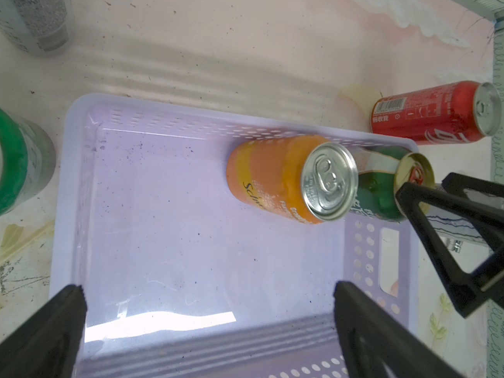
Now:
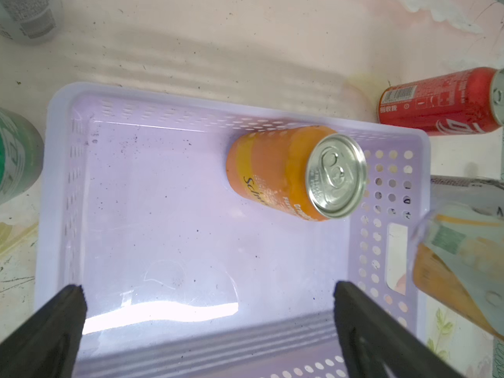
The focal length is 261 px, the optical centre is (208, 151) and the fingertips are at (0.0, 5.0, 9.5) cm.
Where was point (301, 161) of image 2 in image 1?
[296, 167]
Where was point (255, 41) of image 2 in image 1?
[254, 54]
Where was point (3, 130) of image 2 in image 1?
[25, 136]
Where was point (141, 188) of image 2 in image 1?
[145, 193]
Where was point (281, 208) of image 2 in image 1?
[279, 212]
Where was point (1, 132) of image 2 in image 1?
[24, 138]
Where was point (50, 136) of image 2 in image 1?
[66, 143]
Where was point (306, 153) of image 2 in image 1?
[301, 160]
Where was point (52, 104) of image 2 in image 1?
[70, 113]
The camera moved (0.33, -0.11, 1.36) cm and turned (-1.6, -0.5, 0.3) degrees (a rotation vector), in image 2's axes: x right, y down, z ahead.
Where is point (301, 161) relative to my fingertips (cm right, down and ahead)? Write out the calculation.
Match in image 1: (296, 167)
Lens distortion: small
Corrected for the turn = (296, 167) rotated by (1.6, 0.5, -0.3) degrees = (298, 159)
Disparity in x = 298 - 301 = -3 px, too small to triangulate
Depth ≈ 17.0 cm
Right of the camera = (x - centre x) · depth / focal length = (301 - 208) · 17.0 / 261 = 6.1 cm
Down from the camera = (y - centre y) · depth / focal length = (161 - 151) · 17.0 / 261 = 0.7 cm
From the fingertips = (right, down, depth) - fingertips = (6.1, 0.7, 17.0) - (0.0, 5.0, 9.5) = (6.1, -4.3, 7.5) cm
Between the fingers? no
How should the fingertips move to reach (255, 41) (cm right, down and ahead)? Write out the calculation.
Match in image 1: (254, 54)
Lens distortion: small
Corrected for the turn = (254, 54) rotated by (1.6, 0.5, -0.3) degrees = (256, 45)
Disparity in y = 45 - 41 = 4 px, too small to triangulate
Depth ≈ 28.9 cm
Right of the camera ≈ 5.2 cm
Down from the camera ≈ -11.4 cm
From the fingertips = (right, down, depth) - fingertips = (5.2, -11.4, 28.9) - (0.0, 5.0, 9.5) = (5.2, -16.4, 19.4) cm
Between the fingers? no
